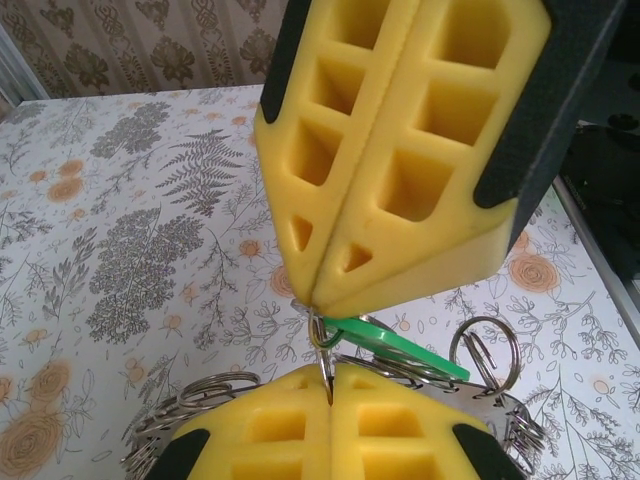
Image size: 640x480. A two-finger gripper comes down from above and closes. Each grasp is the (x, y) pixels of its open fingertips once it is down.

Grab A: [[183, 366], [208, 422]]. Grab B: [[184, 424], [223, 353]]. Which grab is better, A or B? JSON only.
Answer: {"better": "A", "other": "slips"}

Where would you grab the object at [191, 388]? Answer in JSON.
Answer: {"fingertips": [[178, 363], [197, 432]]}

